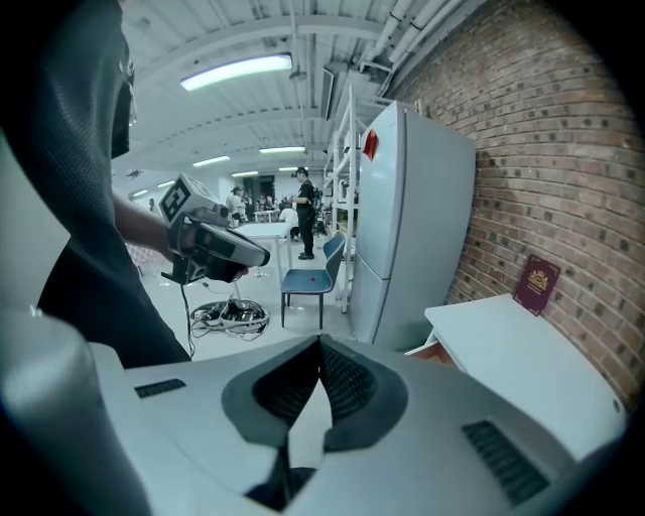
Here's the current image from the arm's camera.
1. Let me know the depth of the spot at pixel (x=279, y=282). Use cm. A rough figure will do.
Maybe 140 centimetres.
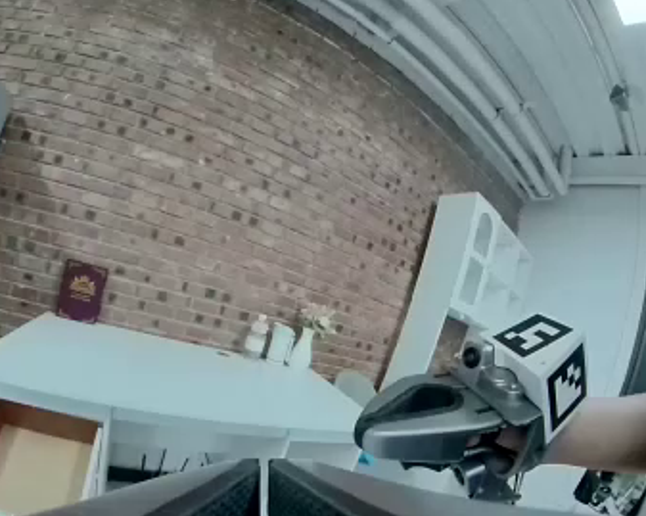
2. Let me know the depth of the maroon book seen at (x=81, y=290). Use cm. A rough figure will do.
Maybe 82 centimetres.
